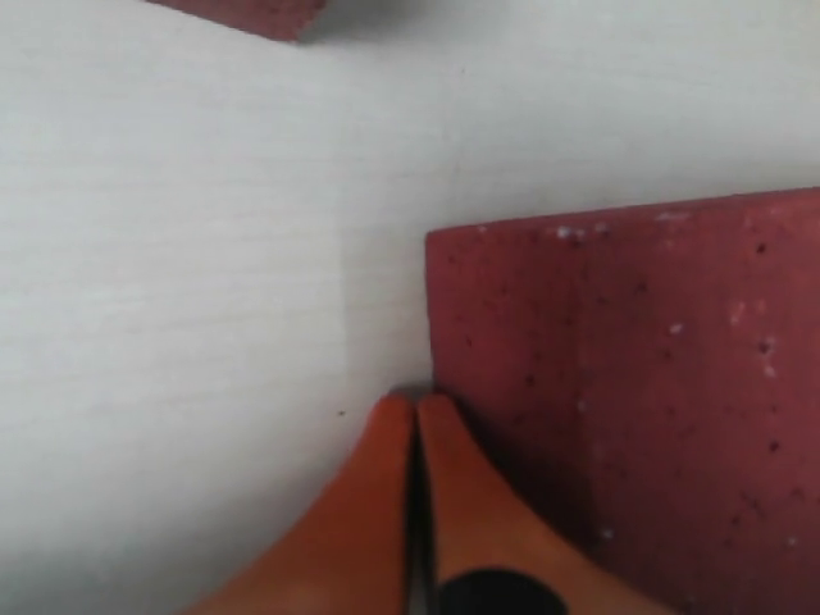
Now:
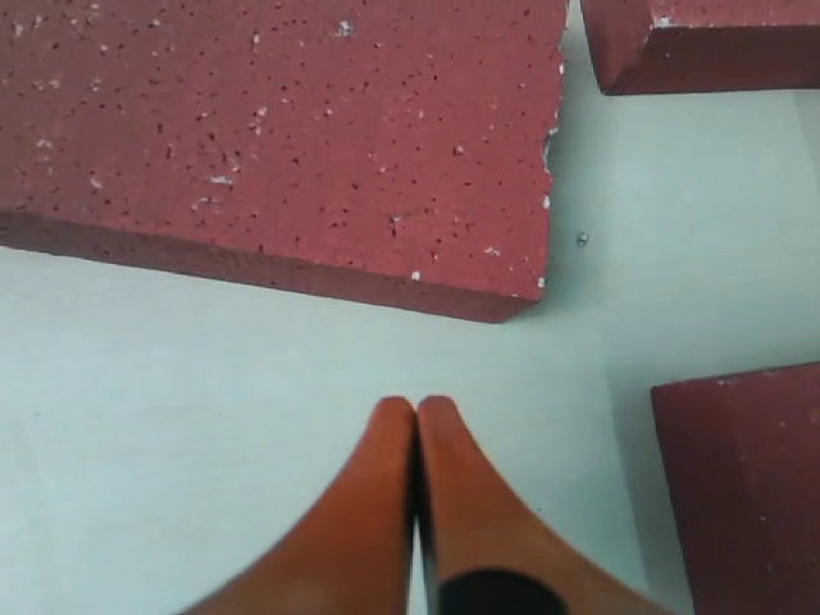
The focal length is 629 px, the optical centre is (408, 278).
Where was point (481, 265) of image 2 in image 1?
out of view
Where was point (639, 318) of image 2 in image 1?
[556, 54]
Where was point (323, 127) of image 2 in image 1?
out of view
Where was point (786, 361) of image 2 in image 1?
[755, 161]
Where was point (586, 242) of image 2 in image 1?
out of view
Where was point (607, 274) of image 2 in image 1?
out of view
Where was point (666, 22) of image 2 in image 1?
out of view
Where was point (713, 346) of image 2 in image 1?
[661, 123]
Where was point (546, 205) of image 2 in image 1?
out of view
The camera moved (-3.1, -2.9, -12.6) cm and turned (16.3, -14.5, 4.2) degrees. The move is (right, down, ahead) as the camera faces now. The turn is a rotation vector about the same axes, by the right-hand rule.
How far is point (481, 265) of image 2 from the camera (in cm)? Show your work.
Same point in image 1: out of view, so can't triangulate
Estimated depth ≈ 19.9 cm
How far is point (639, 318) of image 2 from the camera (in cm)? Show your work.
Same point in image 1: (556, 54)
Lens distortion: small
With the camera's turn undone = (556, 54) rotated by (-16.3, 14.5, -4.2) degrees = (712, 215)
Disparity in y = 215 - 318 = -103 px
Pixels from centre = 215 - 278 = -63 px
Depth = (focal length · move down - pixels from centre · move ahead) / disparity = (629 · (-2.9) - (-63) · (-12.6)) / (-103) = (-1824.1 - 793.8) / (-103) = -2617.9 / (-103) = 25.4 cm
